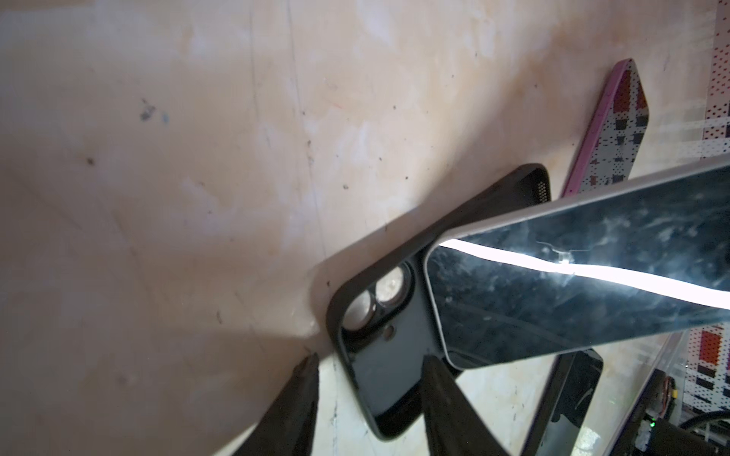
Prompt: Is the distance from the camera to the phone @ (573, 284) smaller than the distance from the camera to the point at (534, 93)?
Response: yep

